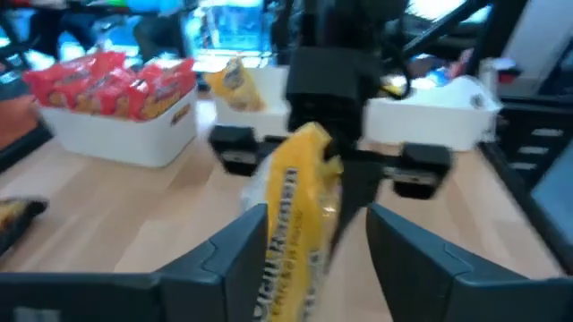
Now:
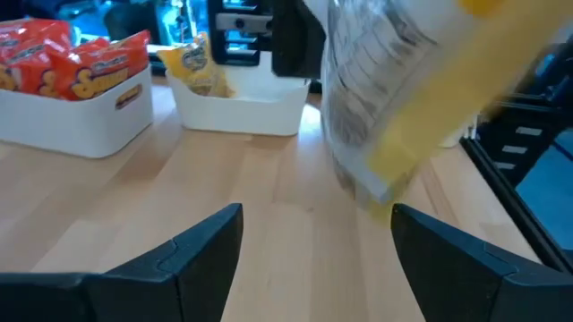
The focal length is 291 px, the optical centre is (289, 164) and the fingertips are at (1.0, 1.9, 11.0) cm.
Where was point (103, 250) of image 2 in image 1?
[170, 246]
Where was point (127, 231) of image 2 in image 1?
[187, 229]
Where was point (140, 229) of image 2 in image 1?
[197, 227]
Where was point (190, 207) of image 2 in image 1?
[236, 208]
